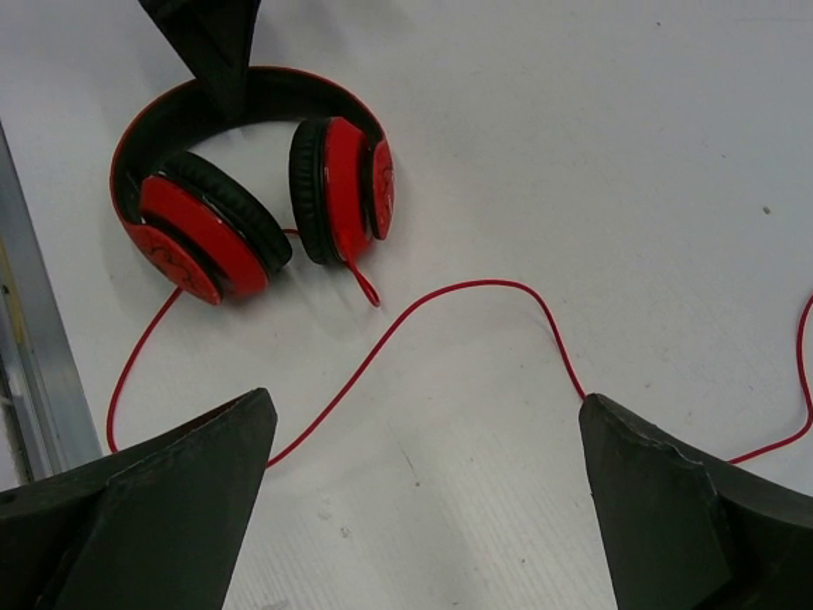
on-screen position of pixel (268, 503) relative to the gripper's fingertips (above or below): below
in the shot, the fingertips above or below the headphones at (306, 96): below
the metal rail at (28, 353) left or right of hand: left
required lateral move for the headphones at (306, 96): left
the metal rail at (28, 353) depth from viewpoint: 33.8 centimeters
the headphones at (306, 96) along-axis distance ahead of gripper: 31.0 centimeters
